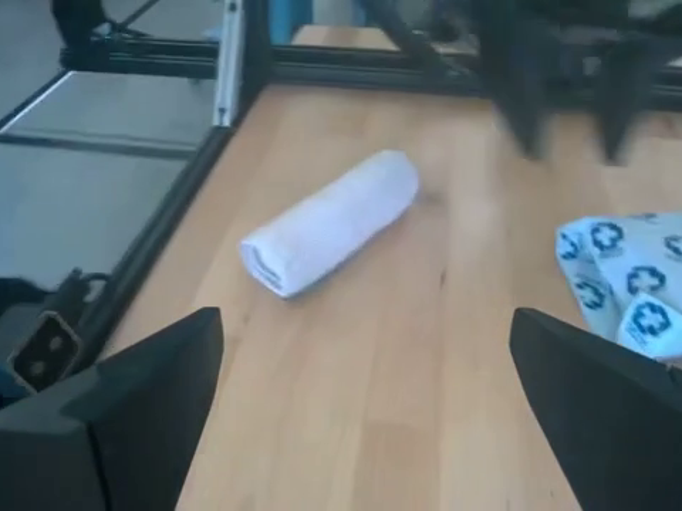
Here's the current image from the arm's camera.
What is the true 3D distance from the spot at (232, 396) to the spot at (637, 395) in centimetres? Just the number.
=> 25.8
Determine whether the spot at (613, 267) is positioned at a distance of less than 78 centimetres from the camera.
=> Yes.
How far back from the lens is the spot at (505, 476) in centimetres? Just the number.
=> 25.6
Please identify which of the spot at (637, 395) and the spot at (202, 466) is nearest the camera.
=> spot at (637, 395)
Checking: how far is the spot at (327, 216) from my camera right now in centimetres? Just the number.
=> 34.1
Q: distance between the spot at (327, 216) and the spot at (50, 312) in centimetres? Just the number.
=> 19.2
At what distance from the camera does the spot at (232, 396) appear in centimetres? Just the number.
=> 29.1
